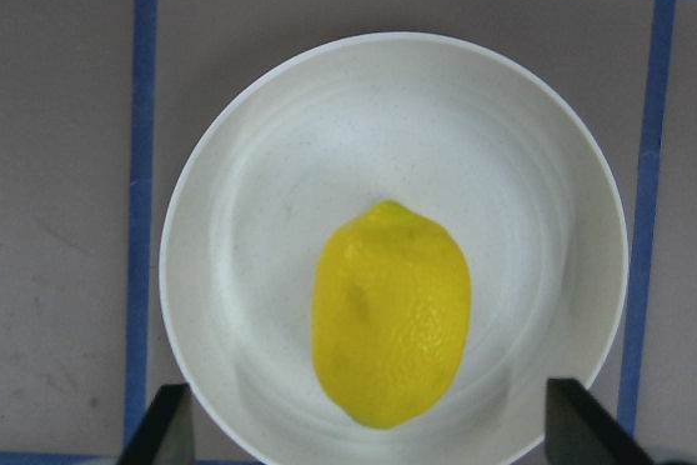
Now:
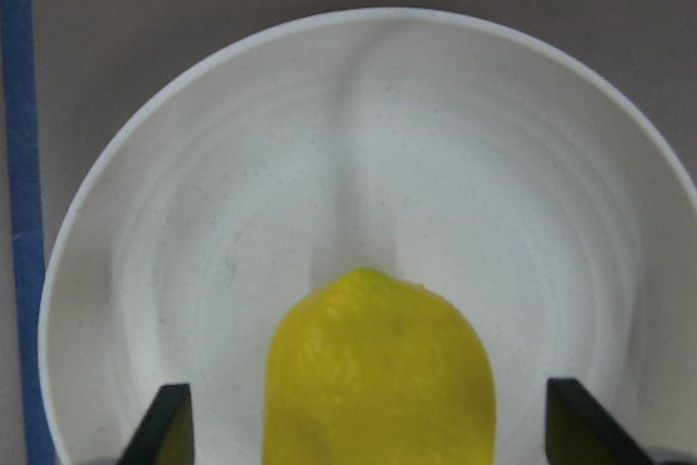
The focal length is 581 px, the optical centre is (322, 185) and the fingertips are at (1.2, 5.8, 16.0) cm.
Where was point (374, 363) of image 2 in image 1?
[397, 253]
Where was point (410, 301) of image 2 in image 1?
[419, 221]
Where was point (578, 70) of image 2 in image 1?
[532, 80]
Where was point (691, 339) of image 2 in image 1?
[605, 268]
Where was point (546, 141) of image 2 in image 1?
[510, 129]
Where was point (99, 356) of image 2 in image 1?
[193, 269]
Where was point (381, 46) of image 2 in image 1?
[401, 58]
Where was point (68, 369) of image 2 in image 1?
[175, 274]
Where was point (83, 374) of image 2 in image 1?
[183, 280]
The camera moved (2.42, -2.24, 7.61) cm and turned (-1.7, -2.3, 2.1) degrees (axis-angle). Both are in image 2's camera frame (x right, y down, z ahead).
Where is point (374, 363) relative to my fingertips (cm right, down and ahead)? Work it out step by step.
Match in image 1: (397, 253)
Lens distortion: small
Without the rotation = (397, 253) rotated by (1.7, 2.3, -2.1) degrees = (423, 233)
Disparity in y = 233 - 363 = -130 px
Pixels from centre = 233 - 185 = 48 px
Depth = (focal length · move down - pixels from centre · move ahead) / disparity = (581 · (-2.24) - 48 · 7.61) / (-130) = (-1301.44 - 365.28) / (-130) = -1666.72 / (-130) = 12.8 cm
Right of the camera = (x - centre x) · depth / focal length = (374 - 322) · 12.8 / 581 = 1.1 cm
Down from the camera = (y - centre y) · depth / focal length = (363 - 185) · 12.8 / 581 = 3.9 cm
Offset = (right, down, depth) - fingertips = (1.1, 3.9, 12.8) - (1.2, 5.8, 16.0) = (-0.1, -1.9, -3.2) cm
Between the fingers? no
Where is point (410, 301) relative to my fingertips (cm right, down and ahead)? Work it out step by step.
Match in image 1: (419, 221)
Lens distortion: small
Without the rotation = (419, 221) rotated by (1.7, 2.3, -2.1) degrees = (444, 200)
Disparity in y = 200 - 301 = -101 px
Pixels from centre = 200 - 185 = 15 px
Depth = (focal length · move down - pixels from centre · move ahead) / disparity = (581 · (-2.24) - 15 · 7.61) / (-101) = (-1301.44 - 114.15) / (-101) = -1415.59 / (-101) = 14.0 cm
Right of the camera = (x - centre x) · depth / focal length = (410 - 322) · 14.0 / 581 = 2.1 cm
Down from the camera = (y - centre y) · depth / focal length = (301 - 185) · 14.0 / 581 = 2.8 cm
Offset = (right, down, depth) - fingertips = (2.1, 2.8, 14.0) - (1.2, 5.8, 16.0) = (0.9, -3.0, -2.0) cm
Between the fingers? no
